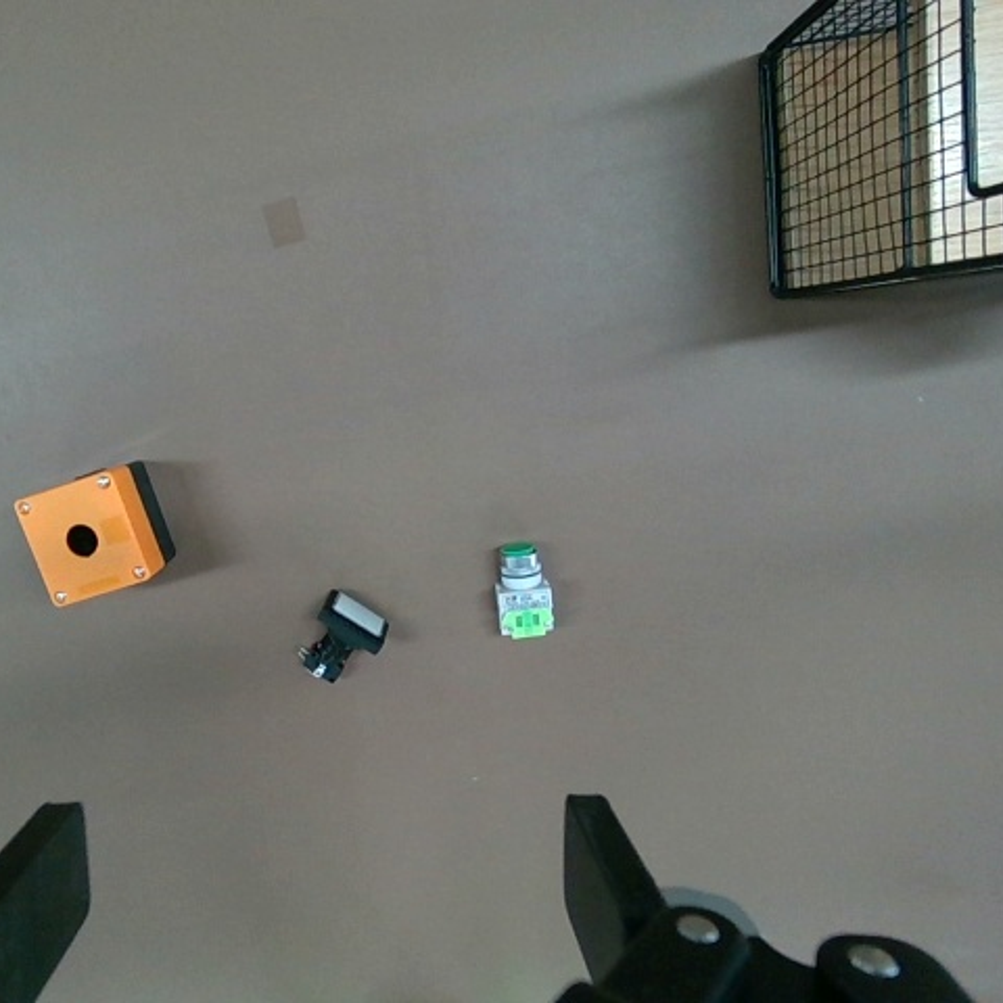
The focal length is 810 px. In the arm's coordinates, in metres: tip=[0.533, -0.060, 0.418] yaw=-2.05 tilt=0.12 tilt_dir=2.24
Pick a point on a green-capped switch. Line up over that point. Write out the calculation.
Green-capped switch: pixel (521, 596)
Spot straight below the gripper: (398, 477)
Gap right in the image ≈ 0.087 m
Gap up in the image ≈ -0.082 m
Image right, in the arm's axes = (cos(yaw), sin(yaw)) = (cos(-2.05), sin(-2.05)) = (-0.461, -0.887)
Image up, in the arm's axes = (-sin(yaw), cos(yaw)) = (0.887, -0.461)
Move = gap right × image right + gap up × image up = 0.087 × (-0.461, -0.887) + (-0.082) × (0.887, -0.461) = (-0.113, -0.039) m
New position = tip + move = (0.533, -0.060) + (-0.113, -0.039) = (0.420, -0.099) m
Distance to move = √((-0.113)² + (-0.039)²) = 0.120 m
Lined up to begin with (within 0.02 m)? 0.120 ≥ 0.02, so no
